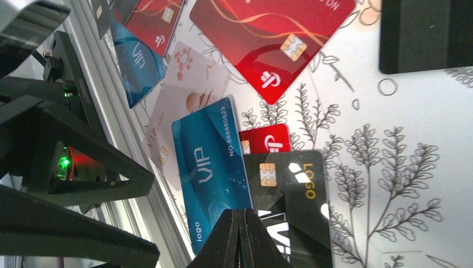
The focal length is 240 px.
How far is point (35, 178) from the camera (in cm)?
13.9
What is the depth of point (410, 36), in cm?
8.1
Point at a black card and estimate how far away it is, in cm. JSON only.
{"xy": [426, 44], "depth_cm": 7.8}
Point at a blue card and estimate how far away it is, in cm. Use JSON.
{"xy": [212, 171], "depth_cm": 13.7}
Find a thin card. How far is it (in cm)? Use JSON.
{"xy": [263, 139], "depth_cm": 11.7}
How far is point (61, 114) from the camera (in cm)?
14.0
